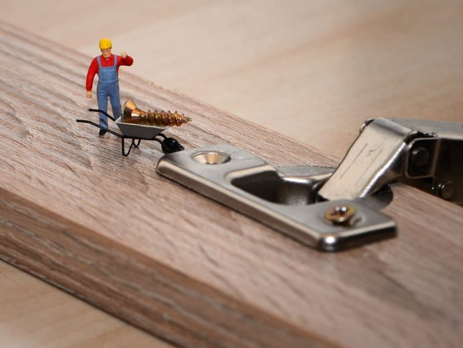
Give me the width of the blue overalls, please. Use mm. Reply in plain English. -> Something like 5 mm.
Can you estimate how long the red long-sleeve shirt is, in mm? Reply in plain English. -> That's around 11 mm.
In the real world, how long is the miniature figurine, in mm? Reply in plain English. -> It comes to about 21 mm.
